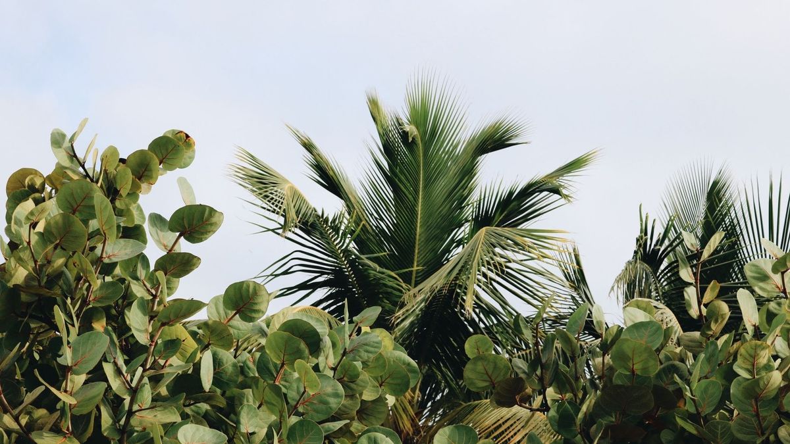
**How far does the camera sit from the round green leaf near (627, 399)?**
I'd estimate 4.05 meters.

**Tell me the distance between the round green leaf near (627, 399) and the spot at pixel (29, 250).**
Roughly 2.02 meters.

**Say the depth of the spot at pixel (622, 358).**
About 4.05 meters.

